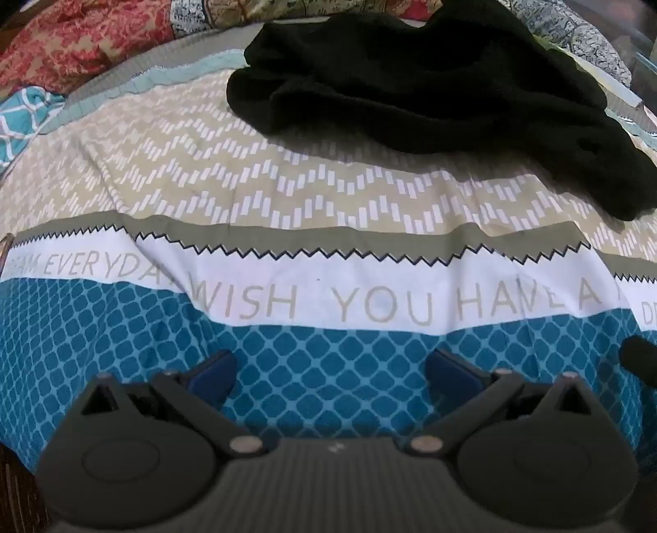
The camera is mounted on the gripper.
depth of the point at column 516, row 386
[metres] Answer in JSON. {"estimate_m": 0.079}
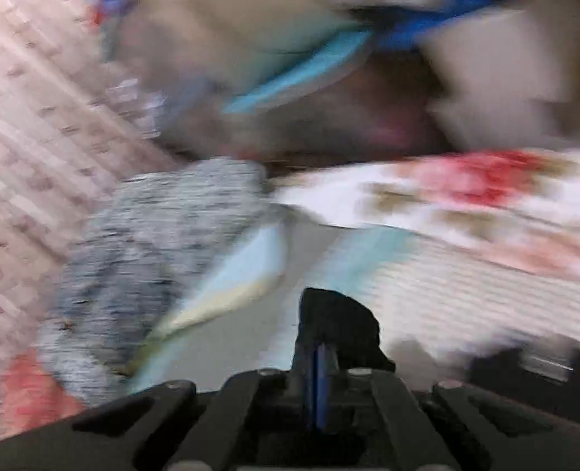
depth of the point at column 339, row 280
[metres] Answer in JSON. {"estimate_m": 0.385}
